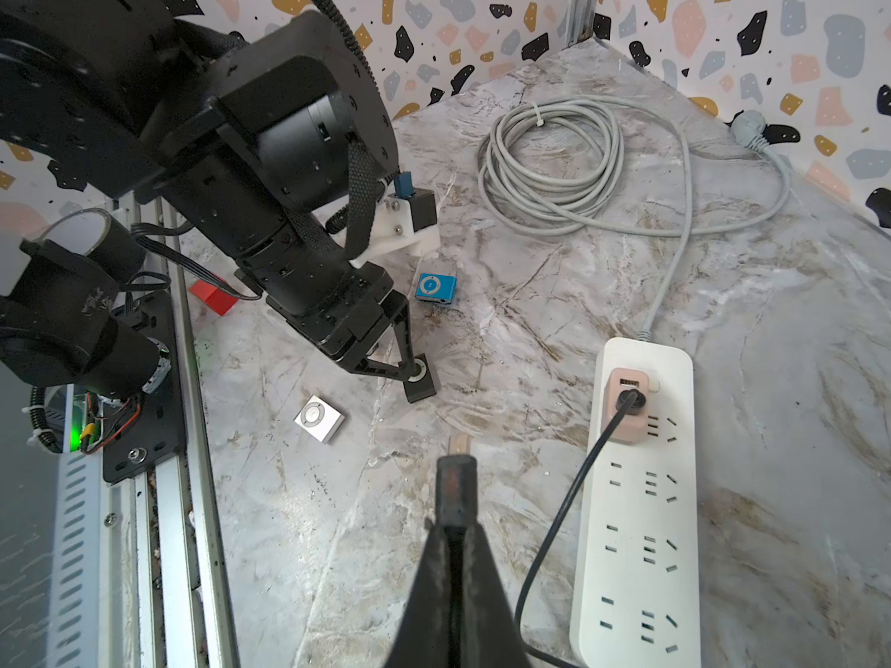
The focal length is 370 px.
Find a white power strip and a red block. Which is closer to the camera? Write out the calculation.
White power strip: pixel (637, 560), depth: about 25.6 cm
Red block: pixel (217, 300), depth: about 41.5 cm
Compare the depths: 25.6 < 41.5
Closer: white power strip
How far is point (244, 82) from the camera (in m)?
0.159
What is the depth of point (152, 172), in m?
0.166
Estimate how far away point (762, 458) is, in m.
0.305
